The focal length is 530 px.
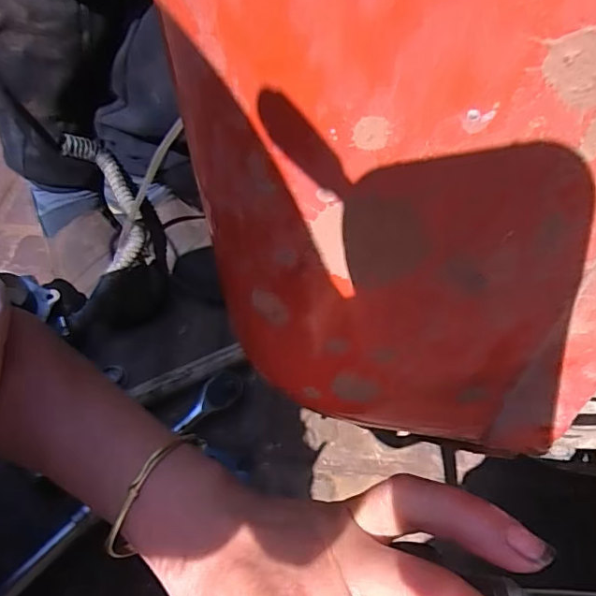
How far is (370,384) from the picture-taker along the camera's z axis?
0.170 metres

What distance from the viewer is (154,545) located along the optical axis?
0.202 m

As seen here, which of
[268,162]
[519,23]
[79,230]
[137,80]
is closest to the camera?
[519,23]

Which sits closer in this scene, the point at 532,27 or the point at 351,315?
the point at 532,27

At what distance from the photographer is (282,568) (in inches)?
6.56

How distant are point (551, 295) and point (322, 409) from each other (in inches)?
3.51

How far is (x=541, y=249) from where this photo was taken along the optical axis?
0.121 meters

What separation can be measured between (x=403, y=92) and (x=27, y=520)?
59.2 centimetres

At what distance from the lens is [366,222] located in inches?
4.63

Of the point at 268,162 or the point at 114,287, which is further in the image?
the point at 114,287

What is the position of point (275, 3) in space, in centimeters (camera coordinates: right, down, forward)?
(-0.4, -4.6, 8.8)

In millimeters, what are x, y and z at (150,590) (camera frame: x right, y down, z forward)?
(-149, 295, 492)

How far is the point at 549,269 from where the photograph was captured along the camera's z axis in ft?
0.412

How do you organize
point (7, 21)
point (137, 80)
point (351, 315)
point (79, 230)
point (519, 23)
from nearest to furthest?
1. point (519, 23)
2. point (351, 315)
3. point (7, 21)
4. point (137, 80)
5. point (79, 230)

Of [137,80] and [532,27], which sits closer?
[532,27]

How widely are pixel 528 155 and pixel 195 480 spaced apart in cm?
17.7

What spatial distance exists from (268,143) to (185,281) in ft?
2.009

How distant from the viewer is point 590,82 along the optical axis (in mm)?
92

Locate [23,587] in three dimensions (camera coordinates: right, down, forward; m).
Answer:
(-0.274, 0.288, 0.475)

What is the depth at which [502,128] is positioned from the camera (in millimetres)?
99

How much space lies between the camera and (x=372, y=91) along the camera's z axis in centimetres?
9.5

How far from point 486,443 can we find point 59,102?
58.5 cm

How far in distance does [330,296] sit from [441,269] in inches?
1.09
